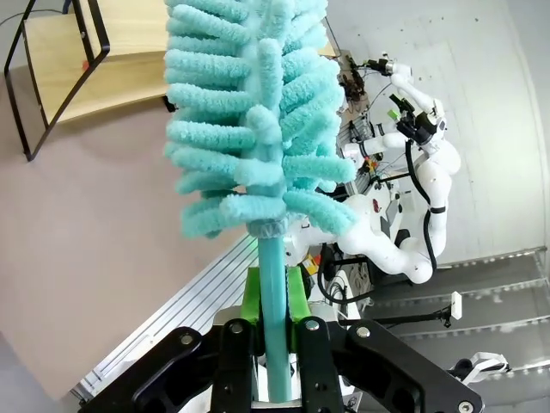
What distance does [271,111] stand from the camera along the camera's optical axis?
0.10 meters

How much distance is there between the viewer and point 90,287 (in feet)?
1.68

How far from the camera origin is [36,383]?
1.206 ft

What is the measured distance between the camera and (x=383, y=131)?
285.5cm

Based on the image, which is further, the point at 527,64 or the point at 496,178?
the point at 496,178

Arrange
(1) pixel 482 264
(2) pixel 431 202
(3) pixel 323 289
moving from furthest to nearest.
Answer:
1. (1) pixel 482 264
2. (3) pixel 323 289
3. (2) pixel 431 202

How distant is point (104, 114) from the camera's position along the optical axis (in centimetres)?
58.8

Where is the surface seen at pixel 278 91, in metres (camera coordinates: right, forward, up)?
(0.001, 0.095, 0.038)

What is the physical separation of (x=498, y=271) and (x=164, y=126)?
412.2cm

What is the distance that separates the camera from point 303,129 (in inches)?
4.06

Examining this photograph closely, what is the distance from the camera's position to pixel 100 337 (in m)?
0.50

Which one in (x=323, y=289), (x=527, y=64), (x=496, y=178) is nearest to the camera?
(x=323, y=289)

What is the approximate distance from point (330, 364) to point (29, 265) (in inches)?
21.91

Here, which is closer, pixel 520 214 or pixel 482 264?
pixel 520 214

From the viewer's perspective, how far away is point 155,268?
646 mm

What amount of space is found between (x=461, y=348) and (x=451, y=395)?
11.128 ft

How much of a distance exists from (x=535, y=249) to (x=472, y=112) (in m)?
2.09

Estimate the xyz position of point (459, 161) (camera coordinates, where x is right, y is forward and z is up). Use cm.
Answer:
(63.1, 94.0, 17.1)

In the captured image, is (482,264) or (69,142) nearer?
(69,142)

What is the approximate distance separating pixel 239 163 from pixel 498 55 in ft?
12.29

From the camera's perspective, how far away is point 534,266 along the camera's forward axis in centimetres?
296.1

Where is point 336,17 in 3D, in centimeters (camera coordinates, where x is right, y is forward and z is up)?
(68.9, 305.7, 221.0)

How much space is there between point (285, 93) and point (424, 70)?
3.60m
